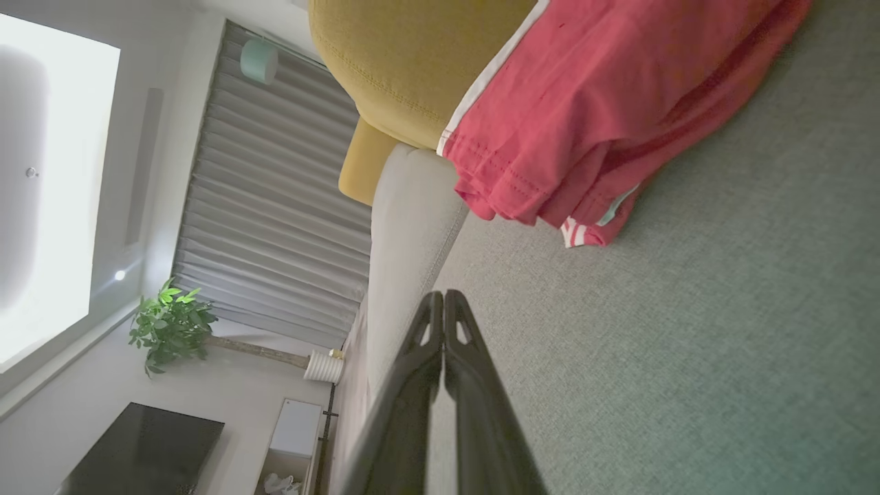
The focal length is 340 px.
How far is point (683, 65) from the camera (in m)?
0.124
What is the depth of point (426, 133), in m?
0.551
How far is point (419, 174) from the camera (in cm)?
102.9
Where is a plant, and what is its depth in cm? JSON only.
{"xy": [172, 322], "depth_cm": 302.8}
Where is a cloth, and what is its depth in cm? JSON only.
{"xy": [615, 80], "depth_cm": 12.8}
